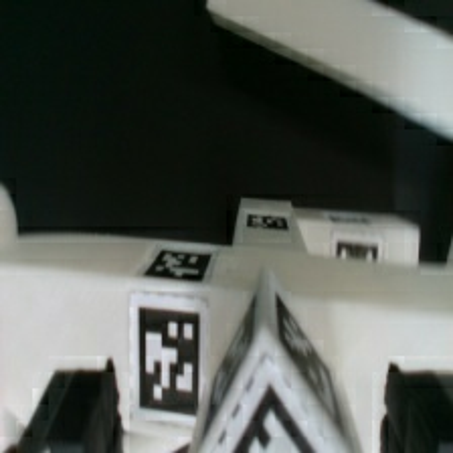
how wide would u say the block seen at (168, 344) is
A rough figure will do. about 1 inch
